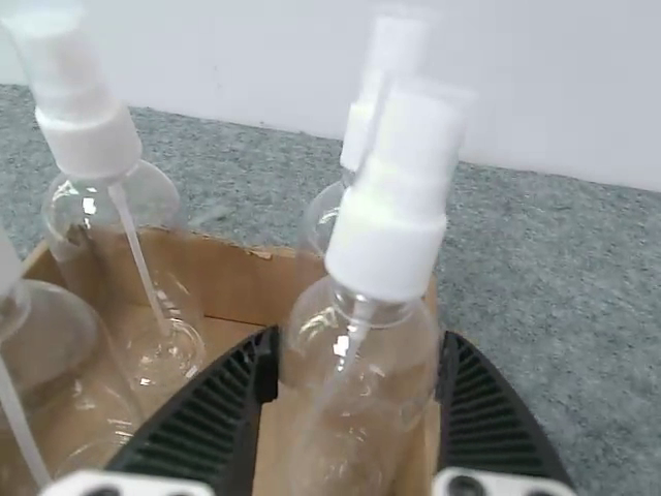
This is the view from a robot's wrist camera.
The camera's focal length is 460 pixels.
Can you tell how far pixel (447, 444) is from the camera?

About 86mm.

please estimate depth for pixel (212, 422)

About 90mm.

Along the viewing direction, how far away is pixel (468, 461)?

About 82mm.

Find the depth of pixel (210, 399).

About 95mm.

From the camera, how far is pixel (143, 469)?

About 79mm.

